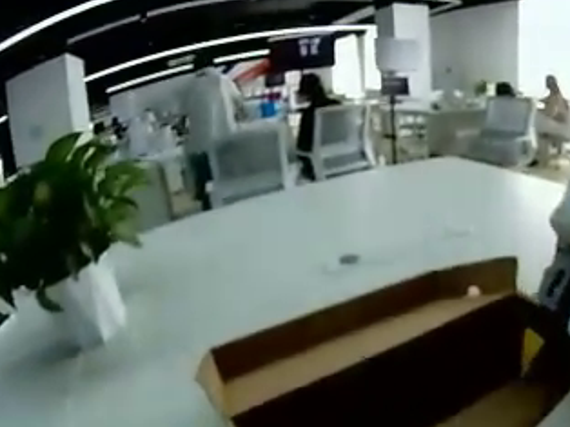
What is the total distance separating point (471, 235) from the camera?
0.658m

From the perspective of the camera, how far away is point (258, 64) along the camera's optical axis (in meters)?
6.285

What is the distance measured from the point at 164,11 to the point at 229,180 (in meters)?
3.719

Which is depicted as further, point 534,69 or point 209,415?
point 534,69

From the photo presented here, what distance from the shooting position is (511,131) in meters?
2.743

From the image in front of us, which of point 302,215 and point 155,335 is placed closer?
point 155,335

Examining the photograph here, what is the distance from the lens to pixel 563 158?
12.055ft

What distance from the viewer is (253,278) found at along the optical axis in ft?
2.188

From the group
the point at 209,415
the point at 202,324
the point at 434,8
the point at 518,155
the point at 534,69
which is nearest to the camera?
the point at 209,415

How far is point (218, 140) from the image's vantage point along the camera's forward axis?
2199 millimetres

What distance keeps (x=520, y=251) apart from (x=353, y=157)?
228.7 cm

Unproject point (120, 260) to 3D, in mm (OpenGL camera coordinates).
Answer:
(-437, -99, -937)

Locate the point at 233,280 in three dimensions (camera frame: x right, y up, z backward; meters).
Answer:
(-0.095, -0.115, -0.679)

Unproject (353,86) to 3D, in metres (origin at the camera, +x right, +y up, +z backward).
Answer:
(1.053, 2.237, -6.427)

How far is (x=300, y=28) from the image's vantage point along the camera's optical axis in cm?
645.0

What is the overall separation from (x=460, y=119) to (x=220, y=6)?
4063mm

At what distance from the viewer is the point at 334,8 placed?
6039 millimetres

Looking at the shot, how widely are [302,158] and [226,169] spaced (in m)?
0.743

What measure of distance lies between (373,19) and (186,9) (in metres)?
3.266

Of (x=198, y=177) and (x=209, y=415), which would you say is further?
(x=198, y=177)

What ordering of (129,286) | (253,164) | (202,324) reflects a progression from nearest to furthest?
(202,324) < (129,286) < (253,164)

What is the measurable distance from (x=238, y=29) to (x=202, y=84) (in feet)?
14.478

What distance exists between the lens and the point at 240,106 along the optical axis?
2917mm
